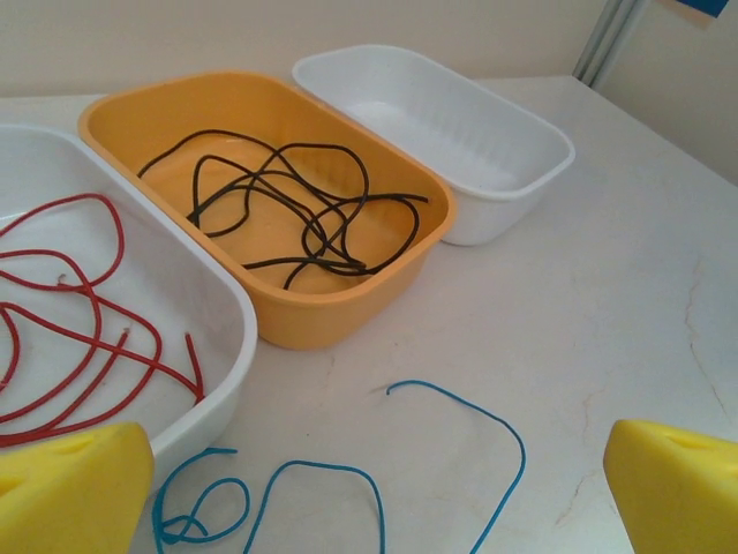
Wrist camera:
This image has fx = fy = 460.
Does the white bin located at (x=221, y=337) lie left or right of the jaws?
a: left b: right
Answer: a
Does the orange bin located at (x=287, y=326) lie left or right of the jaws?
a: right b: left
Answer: b
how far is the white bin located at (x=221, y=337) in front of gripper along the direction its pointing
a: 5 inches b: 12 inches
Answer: a
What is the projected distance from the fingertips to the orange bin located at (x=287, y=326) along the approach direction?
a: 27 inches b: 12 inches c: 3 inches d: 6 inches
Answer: d
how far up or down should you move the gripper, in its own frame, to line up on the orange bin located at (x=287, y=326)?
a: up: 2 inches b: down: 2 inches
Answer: b
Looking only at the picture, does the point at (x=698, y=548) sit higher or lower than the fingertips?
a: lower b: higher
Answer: a
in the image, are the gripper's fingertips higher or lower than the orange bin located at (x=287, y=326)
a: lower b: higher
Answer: a
